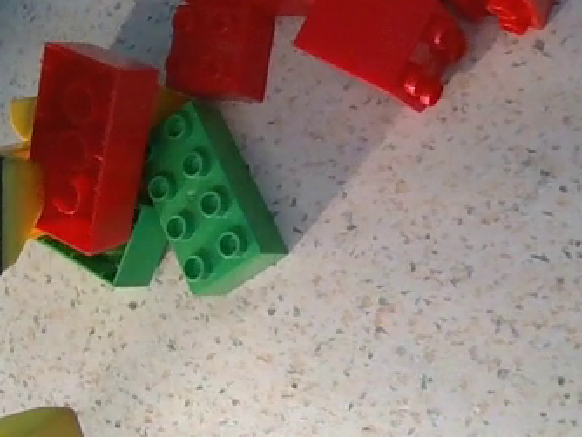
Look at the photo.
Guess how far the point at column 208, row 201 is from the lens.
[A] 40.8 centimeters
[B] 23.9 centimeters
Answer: [B]
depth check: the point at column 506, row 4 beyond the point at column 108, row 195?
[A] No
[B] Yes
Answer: [A]
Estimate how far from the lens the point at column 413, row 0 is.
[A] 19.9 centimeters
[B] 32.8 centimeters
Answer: [A]
